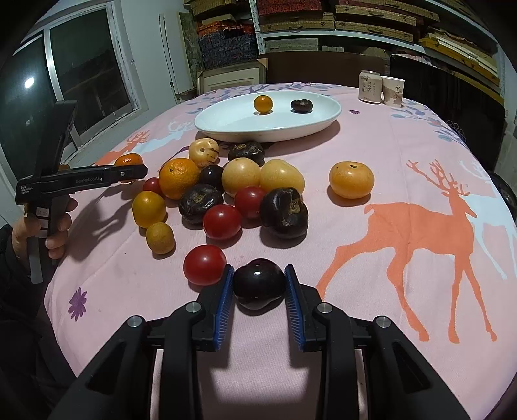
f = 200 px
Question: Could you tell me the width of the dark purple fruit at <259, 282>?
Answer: 1.2 in

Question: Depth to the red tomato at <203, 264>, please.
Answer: 4.9 in

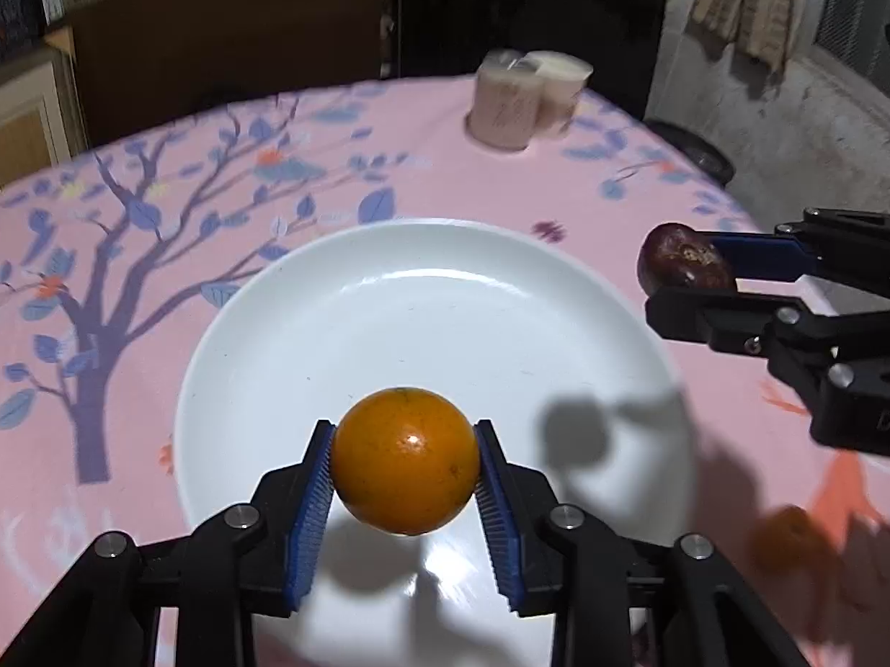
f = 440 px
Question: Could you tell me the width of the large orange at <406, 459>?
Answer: 1.4 in

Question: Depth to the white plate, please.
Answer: 10.5 in

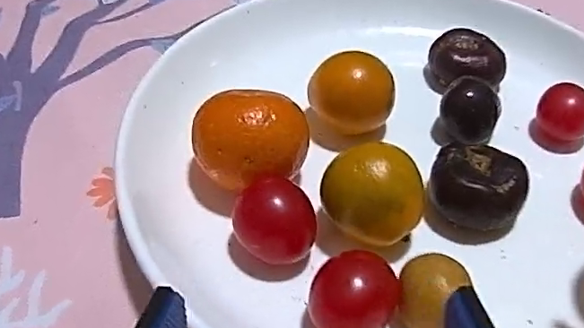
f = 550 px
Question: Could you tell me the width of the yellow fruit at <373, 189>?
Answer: 1.4 in

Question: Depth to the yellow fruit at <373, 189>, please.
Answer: 7.4 in

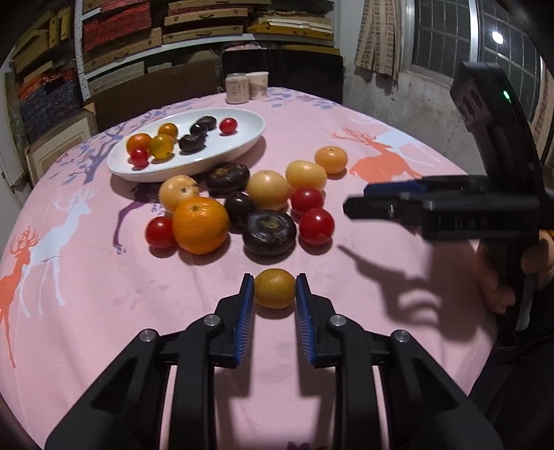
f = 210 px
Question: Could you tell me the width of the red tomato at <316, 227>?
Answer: 1.1 in

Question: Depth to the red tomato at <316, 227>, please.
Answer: 6.3 in

